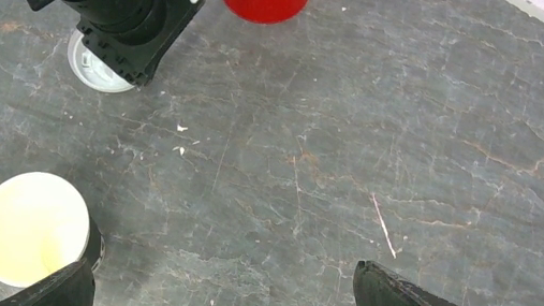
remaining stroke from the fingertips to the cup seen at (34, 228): 14 cm
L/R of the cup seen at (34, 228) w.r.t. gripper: Left
